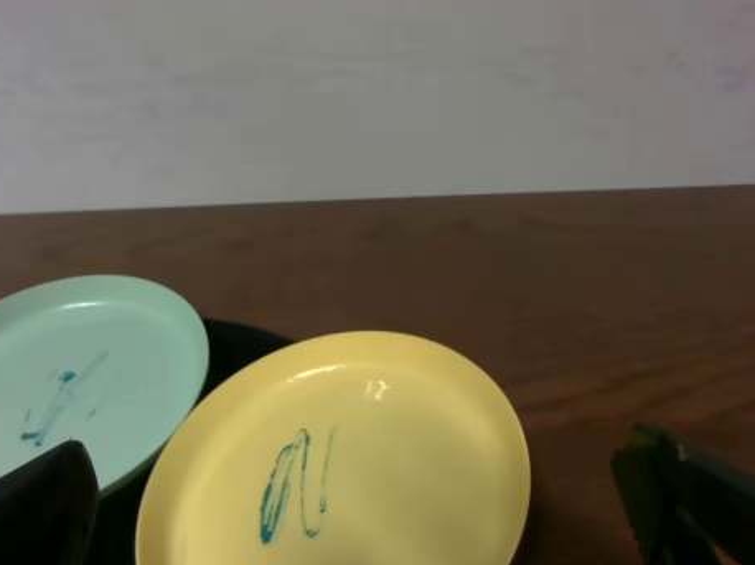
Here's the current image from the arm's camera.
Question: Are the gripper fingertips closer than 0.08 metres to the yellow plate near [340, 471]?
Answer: No

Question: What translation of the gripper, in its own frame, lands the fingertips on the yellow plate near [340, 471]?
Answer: 0.001 metres to the left; 0.122 metres down; 0.127 metres forward

